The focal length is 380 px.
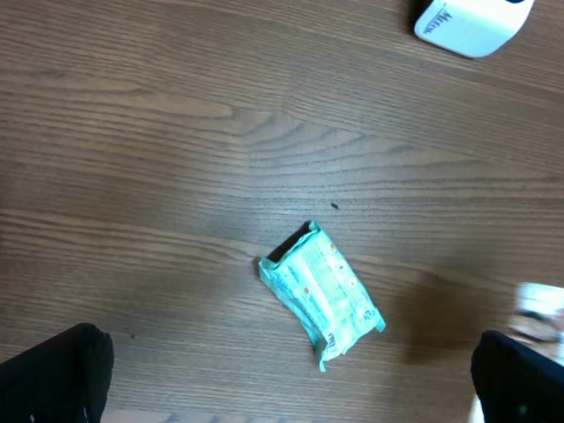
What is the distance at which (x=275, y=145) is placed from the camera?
0.36m

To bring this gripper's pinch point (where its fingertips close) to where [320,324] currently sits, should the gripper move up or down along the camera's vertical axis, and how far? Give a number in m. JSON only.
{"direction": "down", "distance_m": 0.067}

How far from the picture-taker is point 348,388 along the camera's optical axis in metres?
0.37

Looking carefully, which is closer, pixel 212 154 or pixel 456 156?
pixel 212 154

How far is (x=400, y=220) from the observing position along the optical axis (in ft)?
1.26

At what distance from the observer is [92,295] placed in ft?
1.09

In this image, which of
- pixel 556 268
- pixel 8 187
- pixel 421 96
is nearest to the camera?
pixel 8 187

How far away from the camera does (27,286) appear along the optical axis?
325mm

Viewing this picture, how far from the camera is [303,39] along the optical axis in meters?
0.37

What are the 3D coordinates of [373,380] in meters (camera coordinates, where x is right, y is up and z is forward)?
(0.091, -0.168, 0.377)

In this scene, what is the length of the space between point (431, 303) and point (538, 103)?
0.834 ft

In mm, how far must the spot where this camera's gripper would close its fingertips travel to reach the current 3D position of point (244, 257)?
264

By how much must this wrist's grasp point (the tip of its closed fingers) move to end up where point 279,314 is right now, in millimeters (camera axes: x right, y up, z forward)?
(-4, -63, 266)

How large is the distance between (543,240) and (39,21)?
543 millimetres

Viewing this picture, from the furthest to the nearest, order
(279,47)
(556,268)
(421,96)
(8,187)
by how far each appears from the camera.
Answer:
(556,268)
(421,96)
(279,47)
(8,187)

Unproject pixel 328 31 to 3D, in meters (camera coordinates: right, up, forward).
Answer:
(0.046, 0.178, 0.375)

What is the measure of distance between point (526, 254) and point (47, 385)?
0.46 meters

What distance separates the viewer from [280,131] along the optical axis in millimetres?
364

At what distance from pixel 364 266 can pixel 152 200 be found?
0.21 metres

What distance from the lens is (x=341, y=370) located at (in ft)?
1.22

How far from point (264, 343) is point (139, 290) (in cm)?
12.4

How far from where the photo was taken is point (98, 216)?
0.34 meters

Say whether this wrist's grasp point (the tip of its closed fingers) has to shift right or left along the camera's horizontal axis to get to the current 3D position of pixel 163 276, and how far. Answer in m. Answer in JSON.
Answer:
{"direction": "left", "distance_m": 0.107}

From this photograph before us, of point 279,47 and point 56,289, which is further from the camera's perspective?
point 279,47

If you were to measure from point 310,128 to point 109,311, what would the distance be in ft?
0.81

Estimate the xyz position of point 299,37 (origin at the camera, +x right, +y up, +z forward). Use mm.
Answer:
(17, 169, 369)
